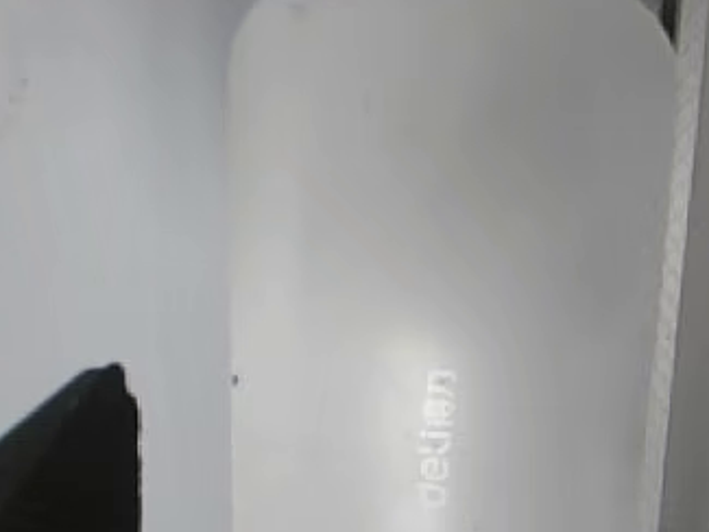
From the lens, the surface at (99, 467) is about 10.9 cm away.
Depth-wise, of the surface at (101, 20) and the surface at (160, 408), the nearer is the surface at (101, 20).
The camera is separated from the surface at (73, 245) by 19.4 cm.
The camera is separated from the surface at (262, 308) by 16.4 cm.
